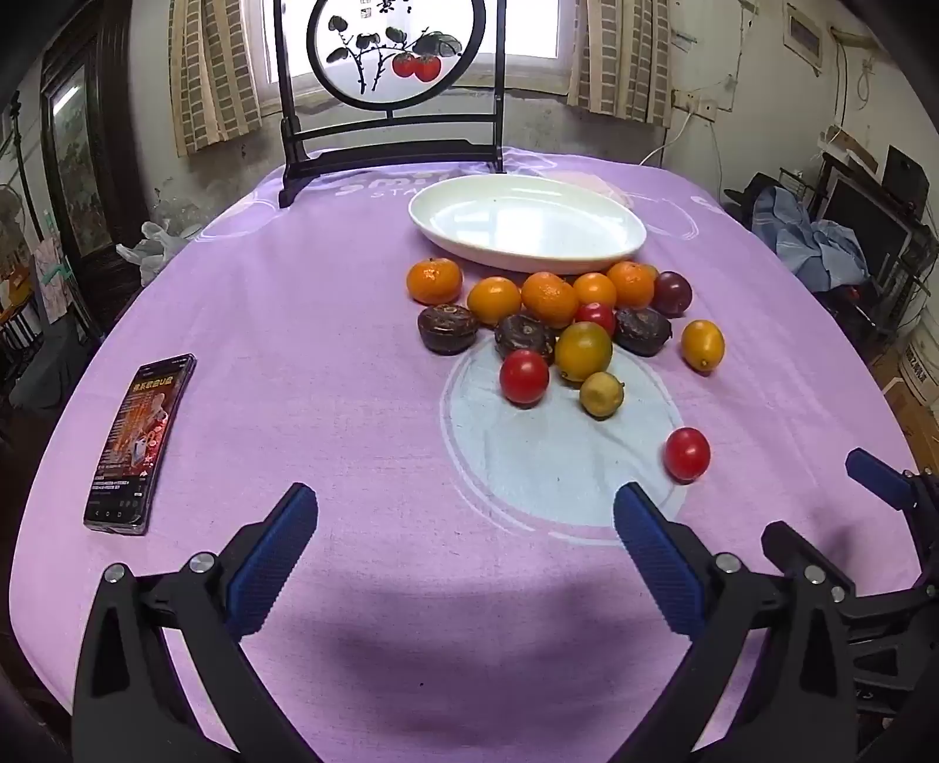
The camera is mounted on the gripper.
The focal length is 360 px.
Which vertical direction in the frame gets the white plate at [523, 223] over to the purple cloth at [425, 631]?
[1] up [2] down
2
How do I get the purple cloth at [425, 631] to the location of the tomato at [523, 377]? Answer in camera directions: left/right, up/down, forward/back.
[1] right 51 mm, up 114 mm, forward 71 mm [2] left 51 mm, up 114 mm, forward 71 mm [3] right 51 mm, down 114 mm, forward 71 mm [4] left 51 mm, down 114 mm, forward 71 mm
1
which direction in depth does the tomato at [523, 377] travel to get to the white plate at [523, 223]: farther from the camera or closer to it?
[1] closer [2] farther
2
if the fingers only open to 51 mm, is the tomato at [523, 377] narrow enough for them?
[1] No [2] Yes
2
